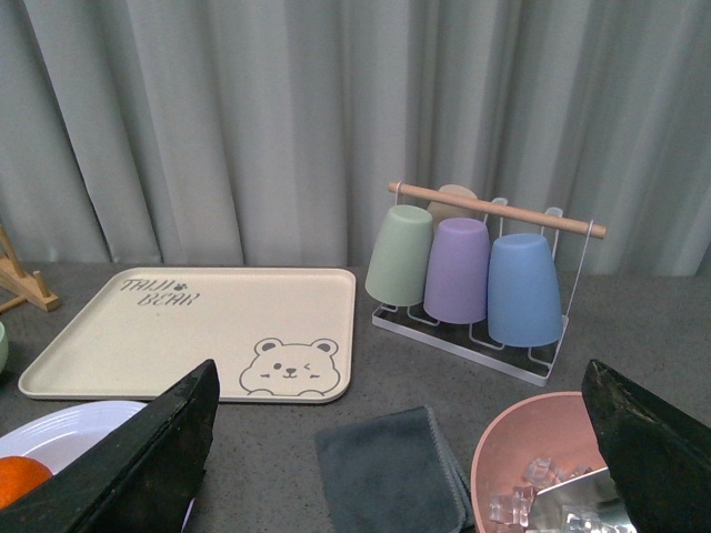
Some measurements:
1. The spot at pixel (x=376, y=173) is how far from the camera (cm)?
The depth is 67.1 cm.
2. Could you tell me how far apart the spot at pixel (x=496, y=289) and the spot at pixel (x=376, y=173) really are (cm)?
Somewhere around 28.8 cm.
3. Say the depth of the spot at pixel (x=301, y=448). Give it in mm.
430 mm, roughly.
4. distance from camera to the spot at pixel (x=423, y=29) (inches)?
Its depth is about 22.9 in.
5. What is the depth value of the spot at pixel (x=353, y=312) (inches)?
I'd estimate 24.6 in.
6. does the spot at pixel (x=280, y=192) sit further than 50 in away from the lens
No.
